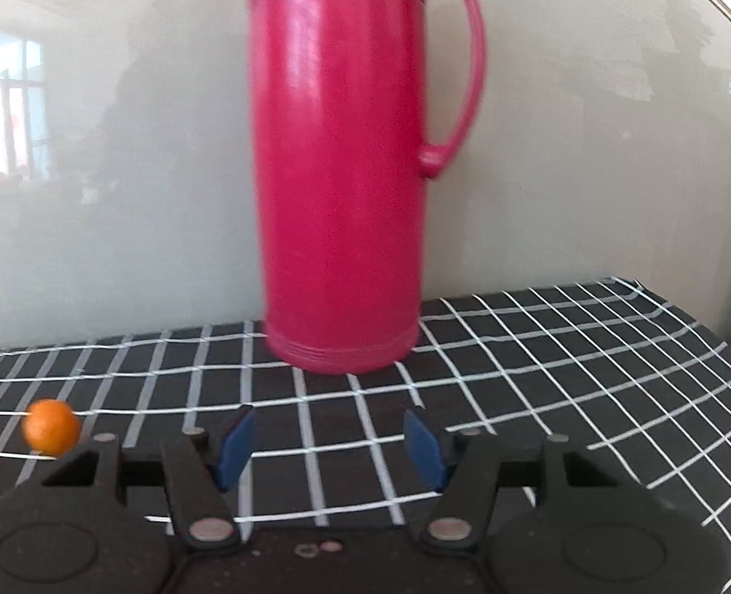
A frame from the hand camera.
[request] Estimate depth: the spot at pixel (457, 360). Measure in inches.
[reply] Somewhere near 12.4 in.
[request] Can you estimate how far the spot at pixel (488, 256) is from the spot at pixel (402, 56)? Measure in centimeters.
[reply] The distance is about 26.0 cm.
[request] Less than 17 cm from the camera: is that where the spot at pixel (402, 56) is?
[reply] no
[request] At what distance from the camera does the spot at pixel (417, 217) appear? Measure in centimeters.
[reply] 28.2 cm from the camera.
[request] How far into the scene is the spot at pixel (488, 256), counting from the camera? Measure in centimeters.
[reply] I'd say 43.7 cm.
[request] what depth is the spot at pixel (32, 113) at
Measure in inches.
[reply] It's roughly 10.0 in from the lens.
